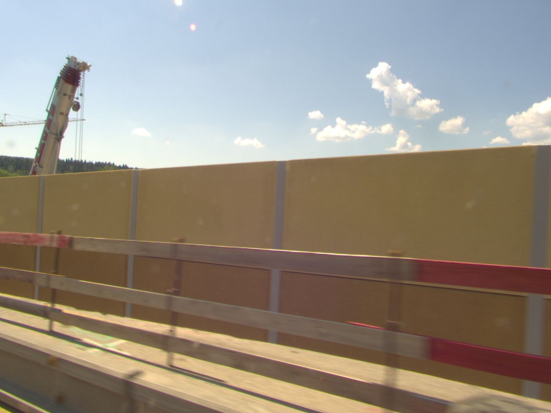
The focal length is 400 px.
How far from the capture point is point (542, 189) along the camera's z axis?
683cm

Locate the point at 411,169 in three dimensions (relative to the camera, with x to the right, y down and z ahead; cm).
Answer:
(264, -70, 785)

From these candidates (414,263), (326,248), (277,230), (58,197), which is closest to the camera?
(414,263)

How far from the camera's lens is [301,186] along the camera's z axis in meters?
8.98

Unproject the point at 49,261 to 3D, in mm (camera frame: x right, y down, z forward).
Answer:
(-8119, 1916, 13798)

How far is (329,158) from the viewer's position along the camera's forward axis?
28.5 feet

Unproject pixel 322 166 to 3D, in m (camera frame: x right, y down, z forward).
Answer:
(1.01, -0.84, 8.72)

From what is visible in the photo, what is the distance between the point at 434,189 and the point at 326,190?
2155mm

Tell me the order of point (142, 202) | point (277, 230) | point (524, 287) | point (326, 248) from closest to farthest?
point (524, 287)
point (326, 248)
point (277, 230)
point (142, 202)

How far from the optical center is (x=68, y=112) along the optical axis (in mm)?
23146

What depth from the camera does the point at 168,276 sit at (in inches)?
431

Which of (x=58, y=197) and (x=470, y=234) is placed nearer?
(x=470, y=234)

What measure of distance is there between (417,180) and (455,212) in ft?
2.91

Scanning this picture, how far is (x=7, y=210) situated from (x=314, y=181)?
1334 centimetres

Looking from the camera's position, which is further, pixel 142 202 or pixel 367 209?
pixel 142 202

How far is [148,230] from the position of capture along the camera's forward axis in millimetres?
11385

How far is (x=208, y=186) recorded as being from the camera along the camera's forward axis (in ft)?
33.8

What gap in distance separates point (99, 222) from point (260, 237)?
6101 millimetres

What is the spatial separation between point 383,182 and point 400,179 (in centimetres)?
33

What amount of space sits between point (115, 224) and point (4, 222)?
6.86m

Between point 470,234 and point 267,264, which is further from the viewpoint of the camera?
point 267,264

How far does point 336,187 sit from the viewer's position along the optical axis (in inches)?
337

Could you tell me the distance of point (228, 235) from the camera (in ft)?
32.7
